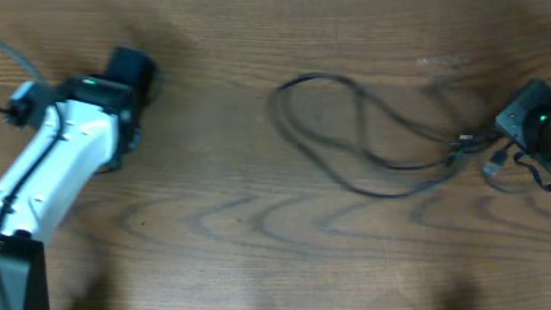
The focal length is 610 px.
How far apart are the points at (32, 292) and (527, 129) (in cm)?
53.1
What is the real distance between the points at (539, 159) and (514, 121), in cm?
5.3
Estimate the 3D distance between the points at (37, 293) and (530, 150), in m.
0.543
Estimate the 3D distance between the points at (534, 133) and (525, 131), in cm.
2.6
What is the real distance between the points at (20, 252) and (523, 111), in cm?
54.6
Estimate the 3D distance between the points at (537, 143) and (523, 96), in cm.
6.3
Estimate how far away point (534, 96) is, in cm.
66.4
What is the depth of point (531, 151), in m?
0.675
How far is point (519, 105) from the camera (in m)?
0.668
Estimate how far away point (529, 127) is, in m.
0.650
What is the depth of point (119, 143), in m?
0.623
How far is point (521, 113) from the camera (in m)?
0.669
